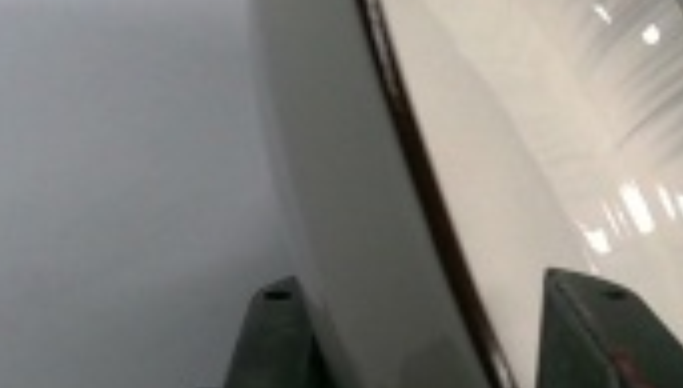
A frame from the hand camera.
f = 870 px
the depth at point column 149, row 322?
6.4 in
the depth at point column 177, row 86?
7.9 in
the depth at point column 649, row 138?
8.6 in
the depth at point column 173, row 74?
7.9 in
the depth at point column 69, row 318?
6.2 in
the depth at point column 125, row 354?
6.2 in
